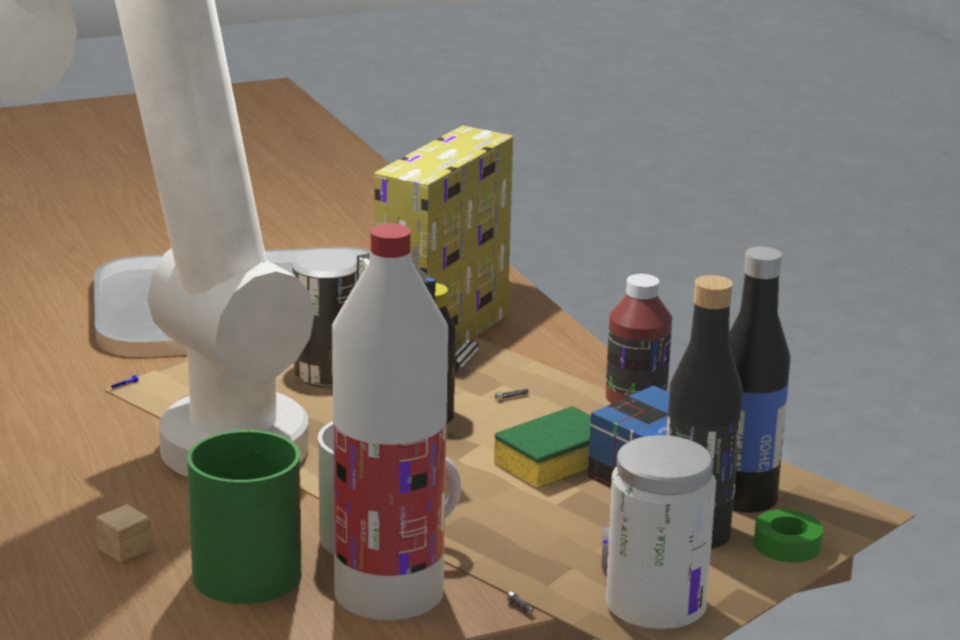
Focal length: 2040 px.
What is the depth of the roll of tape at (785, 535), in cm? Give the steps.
Physical span ≈ 5.5 cm
Endpoints: (754, 532), (821, 539)
Span in the image = sqrt((821 - 754)^2 + (539 - 532)^2) = 67 px
Distance = focal length * physical span / span in the image = 2040 * 5.5 / 67 = 167.5 cm
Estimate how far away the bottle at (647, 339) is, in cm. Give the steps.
Physical span ≈ 5.9 cm
Endpoints: (608, 337), (670, 341)
Span in the image = sqrt((670 - 608)^2 + (341 - 337)^2) = 62 px
Distance = focal length * physical span / span in the image = 2040 * 5.9 / 62 = 194.1 cm
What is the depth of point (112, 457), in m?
1.841
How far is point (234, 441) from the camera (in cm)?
165.3
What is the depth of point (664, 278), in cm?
459.8
